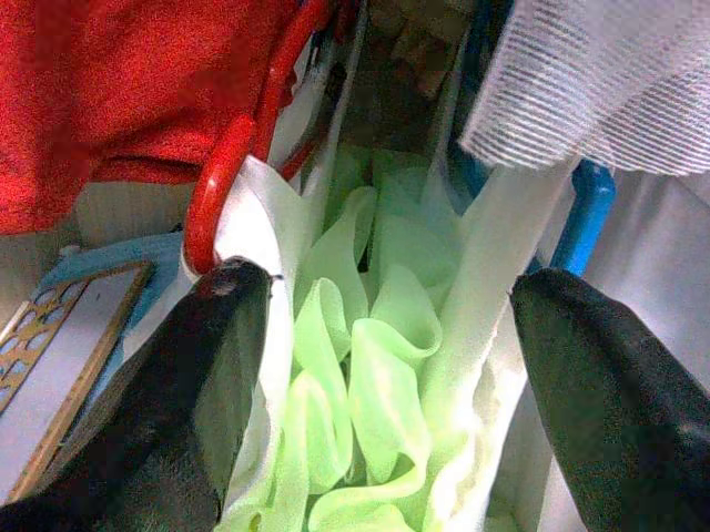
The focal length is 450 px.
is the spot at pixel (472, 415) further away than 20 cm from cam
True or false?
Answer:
false
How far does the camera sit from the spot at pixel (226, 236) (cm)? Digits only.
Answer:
10.7
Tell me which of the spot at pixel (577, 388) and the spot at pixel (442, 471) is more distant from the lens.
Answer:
spot at pixel (442, 471)
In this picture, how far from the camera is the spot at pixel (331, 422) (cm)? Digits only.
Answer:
15.8
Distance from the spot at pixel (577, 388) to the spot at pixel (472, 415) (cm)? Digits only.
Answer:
9.7
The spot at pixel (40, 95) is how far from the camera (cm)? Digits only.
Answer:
7.9
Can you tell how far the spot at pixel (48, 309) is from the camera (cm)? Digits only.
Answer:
55.5
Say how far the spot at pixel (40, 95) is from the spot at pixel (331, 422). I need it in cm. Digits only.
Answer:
12.5
